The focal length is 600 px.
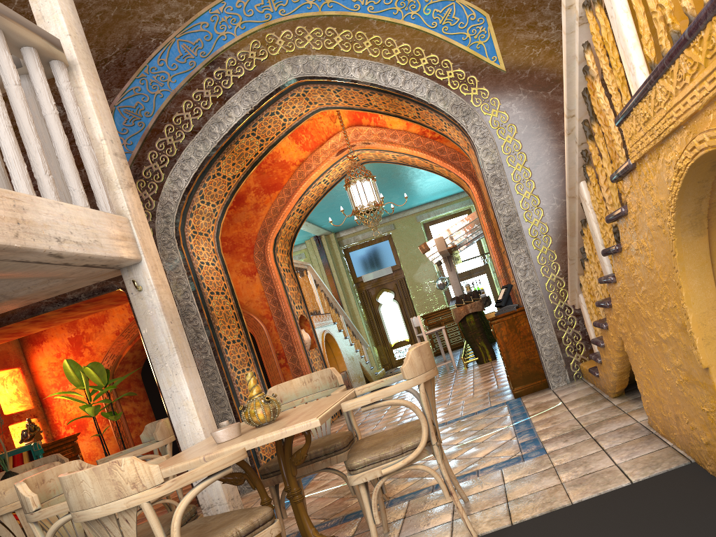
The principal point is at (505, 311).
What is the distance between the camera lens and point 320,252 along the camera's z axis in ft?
56.4

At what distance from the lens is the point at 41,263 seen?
395cm

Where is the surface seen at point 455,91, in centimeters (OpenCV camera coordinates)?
(-59, -259, 702)

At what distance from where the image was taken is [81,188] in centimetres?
436

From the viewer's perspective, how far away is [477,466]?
4.93 metres

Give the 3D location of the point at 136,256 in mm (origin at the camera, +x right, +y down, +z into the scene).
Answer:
(-2923, -439, 4759)

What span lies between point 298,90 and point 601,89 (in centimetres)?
499

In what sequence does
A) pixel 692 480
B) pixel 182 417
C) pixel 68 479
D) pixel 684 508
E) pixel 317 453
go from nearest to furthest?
pixel 68 479 < pixel 684 508 < pixel 692 480 < pixel 317 453 < pixel 182 417

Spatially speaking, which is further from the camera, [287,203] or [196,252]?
[287,203]

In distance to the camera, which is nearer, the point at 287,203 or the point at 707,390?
the point at 707,390

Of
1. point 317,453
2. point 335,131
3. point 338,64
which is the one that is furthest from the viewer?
point 335,131

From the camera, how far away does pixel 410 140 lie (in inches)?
399

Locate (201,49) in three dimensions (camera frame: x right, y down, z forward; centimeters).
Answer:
(-352, -301, 687)

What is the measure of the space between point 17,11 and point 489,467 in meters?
7.46

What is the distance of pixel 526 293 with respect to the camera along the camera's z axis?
7.01 meters

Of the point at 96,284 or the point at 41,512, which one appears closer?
the point at 41,512

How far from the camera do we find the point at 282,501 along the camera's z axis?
13.9ft

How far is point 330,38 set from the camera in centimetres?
694

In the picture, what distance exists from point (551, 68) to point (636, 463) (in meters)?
5.06

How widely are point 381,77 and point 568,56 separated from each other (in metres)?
3.97

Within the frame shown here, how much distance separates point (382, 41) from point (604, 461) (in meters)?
5.53

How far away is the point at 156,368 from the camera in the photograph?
486 centimetres

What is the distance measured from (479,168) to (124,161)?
3726 mm
